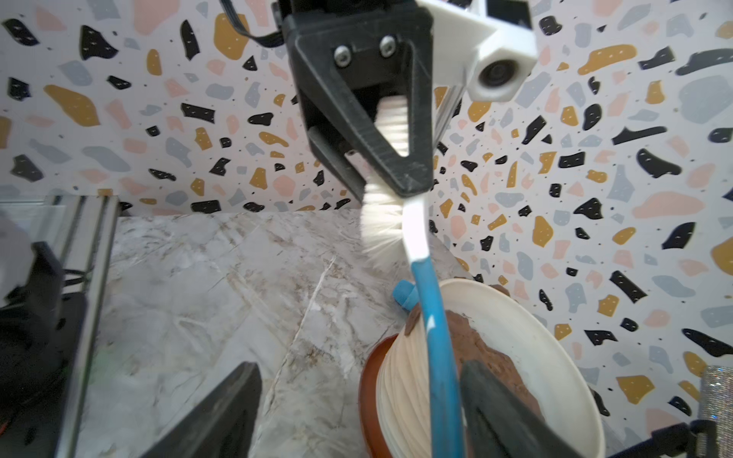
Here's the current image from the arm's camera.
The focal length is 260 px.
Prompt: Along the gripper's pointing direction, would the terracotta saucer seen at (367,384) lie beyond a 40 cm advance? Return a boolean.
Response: False

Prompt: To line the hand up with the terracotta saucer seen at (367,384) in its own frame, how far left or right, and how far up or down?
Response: 0.7 cm to the right; 25.8 cm down

